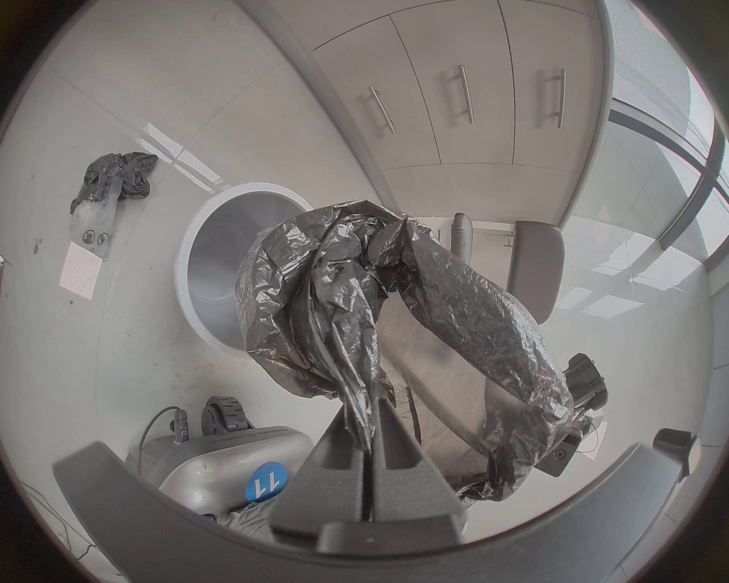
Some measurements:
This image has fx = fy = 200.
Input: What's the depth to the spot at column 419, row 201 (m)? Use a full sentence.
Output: The distance from the camera to the spot at column 419, row 201 is 0.757 m.
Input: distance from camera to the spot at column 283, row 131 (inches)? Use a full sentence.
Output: The range from the camera to the spot at column 283, row 131 is 16.5 in.
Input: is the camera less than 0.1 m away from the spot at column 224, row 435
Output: No
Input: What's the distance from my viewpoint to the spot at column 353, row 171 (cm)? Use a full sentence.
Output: The distance from the camera to the spot at column 353, row 171 is 69.7 cm.
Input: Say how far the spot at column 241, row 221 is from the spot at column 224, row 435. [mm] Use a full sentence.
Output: The spot at column 241, row 221 and the spot at column 224, row 435 sit about 410 mm from each other.
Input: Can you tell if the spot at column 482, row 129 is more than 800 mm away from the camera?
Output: No
